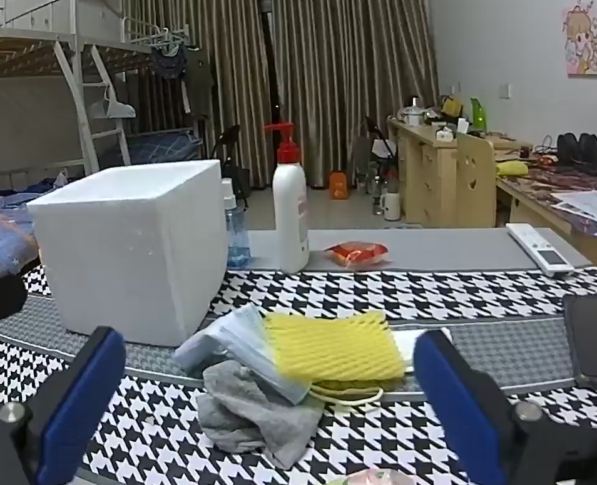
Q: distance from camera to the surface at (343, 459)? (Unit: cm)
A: I'd estimate 24 cm.
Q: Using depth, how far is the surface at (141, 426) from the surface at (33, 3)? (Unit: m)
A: I'd say 3.56 m.
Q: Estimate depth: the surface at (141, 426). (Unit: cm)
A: Around 27 cm.
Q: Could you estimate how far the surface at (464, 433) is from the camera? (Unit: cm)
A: Roughly 8 cm from the viewpoint.
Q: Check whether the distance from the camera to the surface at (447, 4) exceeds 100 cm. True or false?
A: true
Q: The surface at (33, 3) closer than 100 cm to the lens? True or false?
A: false
